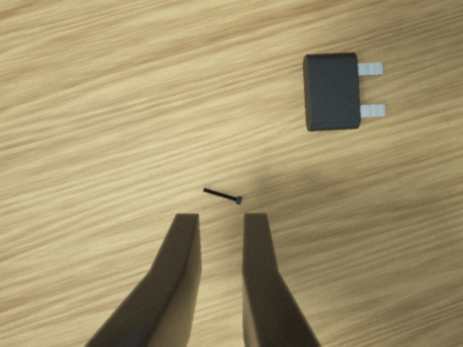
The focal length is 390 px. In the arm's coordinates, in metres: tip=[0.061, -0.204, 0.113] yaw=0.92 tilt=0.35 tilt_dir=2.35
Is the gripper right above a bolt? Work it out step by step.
Bolt: at (224, 196)
Going straight down, the gripper lands at: (225, 206)
Error right in the picture ≈ 0.000 m
Error up in the picture ≈ 0.006 m
Picture right, in the arm's axes = (cos(yaw), sin(yaw)) = (cos(0.92), sin(0.92)) = (0.606, 0.796)
Picture up, in the arm's axes = (-sin(yaw), cos(yaw)) = (-0.796, 0.606)
Move = error right × picture right + error up × picture up = 0.000 × (0.606, 0.796) + 0.006 × (-0.796, 0.606) = (-0.005, 0.004) m
New position = tip + move = (0.061, -0.204) + (-0.005, 0.004) = (0.056, -0.200) m
Length of the move = √((-0.005)² + 0.004²) = 0.006 m
Lined up (within 0.02 m)? 0.006 < 0.02, so yes
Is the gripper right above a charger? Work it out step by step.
Charger: at (336, 91)
Going straight down, the gripper lands at: (225, 206)
Error right in the picture ≈ 0.057 m
Error up in the picture ≈ 0.060 m
Picture right, in the arm's axes = (cos(yaw), sin(yaw)) = (cos(0.92), sin(0.92)) = (0.606, 0.796)
Picture up, in the arm's axes = (-sin(yaw), cos(yaw)) = (-0.796, 0.606)
Move = error right × picture right + error up × picture up = 0.057 × (0.606, 0.796) + 0.060 × (-0.796, 0.606) = (-0.013, 0.082) m
New position = tip + move = (0.061, -0.204) + (-0.013, 0.082) = (0.048, -0.122) m
Length of the move = √((-0.013)² + 0.082²) = 0.083 m
Lined up (within 0.02 m)? 0.083 ≥ 0.02, so no
